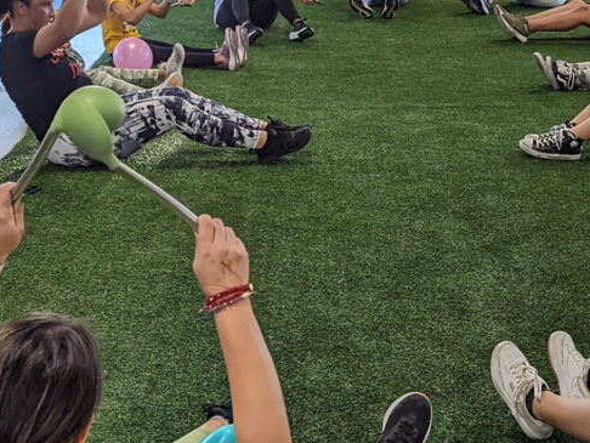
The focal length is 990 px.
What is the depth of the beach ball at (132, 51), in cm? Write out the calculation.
Edges: (111, 54), (153, 54)
Real size ≈ 25.2 cm
Size in the image = 153 − 111 = 42 px
Depth = focal length × real size / size in the image = 990 × 25.2 / 42 = 594.0 cm
